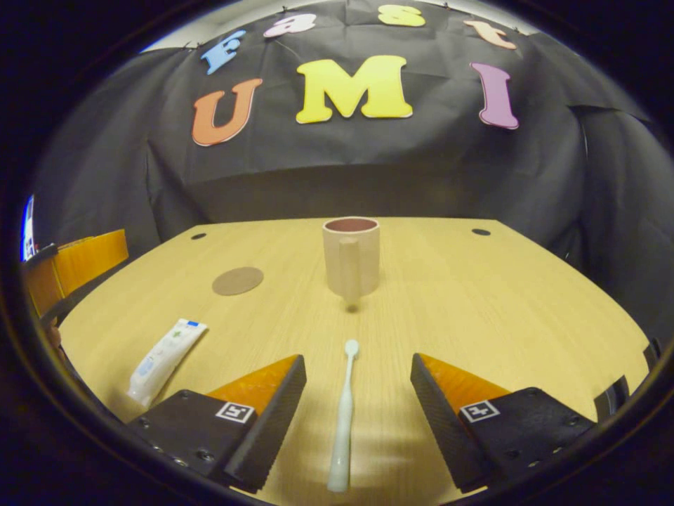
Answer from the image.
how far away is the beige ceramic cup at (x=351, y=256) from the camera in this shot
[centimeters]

Depth: 26 cm.

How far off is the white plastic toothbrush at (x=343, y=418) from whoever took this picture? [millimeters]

136 mm, roughly.

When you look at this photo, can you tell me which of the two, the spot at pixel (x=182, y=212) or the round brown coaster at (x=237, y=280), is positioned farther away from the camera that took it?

Looks like the spot at pixel (x=182, y=212).

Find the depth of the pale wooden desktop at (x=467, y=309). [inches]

Roughly 10 in.

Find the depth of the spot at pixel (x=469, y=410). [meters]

Roughly 0.06 m.

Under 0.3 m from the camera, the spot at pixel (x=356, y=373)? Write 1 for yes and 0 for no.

1

